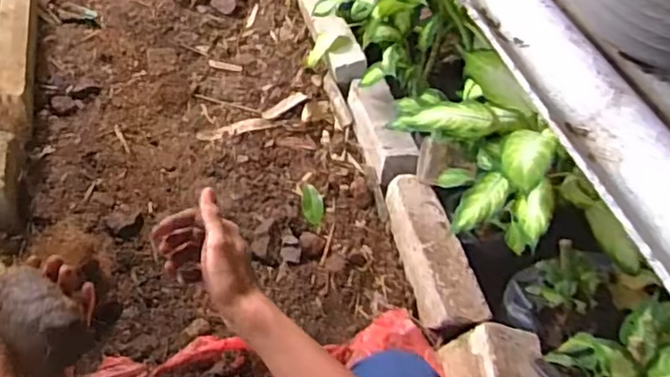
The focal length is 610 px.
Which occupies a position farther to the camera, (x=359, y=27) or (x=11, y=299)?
(x=359, y=27)

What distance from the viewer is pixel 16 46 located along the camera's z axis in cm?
126.9

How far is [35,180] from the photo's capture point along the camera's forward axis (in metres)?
1.23

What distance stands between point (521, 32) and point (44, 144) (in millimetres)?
1113

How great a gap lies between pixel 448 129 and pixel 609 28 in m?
0.47

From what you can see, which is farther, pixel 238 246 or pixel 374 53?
pixel 374 53

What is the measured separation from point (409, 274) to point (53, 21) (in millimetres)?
1141

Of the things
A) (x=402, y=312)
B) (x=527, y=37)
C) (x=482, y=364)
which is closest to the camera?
(x=527, y=37)

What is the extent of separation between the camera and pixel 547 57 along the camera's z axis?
20.04 inches

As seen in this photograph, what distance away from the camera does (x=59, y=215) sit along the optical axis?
1.18 m

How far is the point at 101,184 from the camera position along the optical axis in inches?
49.51

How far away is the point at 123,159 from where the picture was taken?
1.31 meters

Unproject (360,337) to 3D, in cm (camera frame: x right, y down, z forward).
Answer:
(3.8, 26.3, 113.7)

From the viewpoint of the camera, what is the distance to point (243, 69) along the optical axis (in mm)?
1548

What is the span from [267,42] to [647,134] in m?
1.25

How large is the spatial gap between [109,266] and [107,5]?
846 millimetres

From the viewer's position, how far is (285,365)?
53.3 cm

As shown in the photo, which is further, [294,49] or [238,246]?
[294,49]

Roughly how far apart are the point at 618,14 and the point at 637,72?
0.179ft

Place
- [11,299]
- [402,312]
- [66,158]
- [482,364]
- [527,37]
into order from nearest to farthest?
[11,299]
[527,37]
[482,364]
[402,312]
[66,158]

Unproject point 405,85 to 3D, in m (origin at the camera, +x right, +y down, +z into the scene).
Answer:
(0.138, -0.212, 1.260)

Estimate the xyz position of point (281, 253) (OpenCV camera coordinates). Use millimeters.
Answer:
(-110, 126, 1206)

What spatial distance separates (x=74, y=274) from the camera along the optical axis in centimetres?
105.0
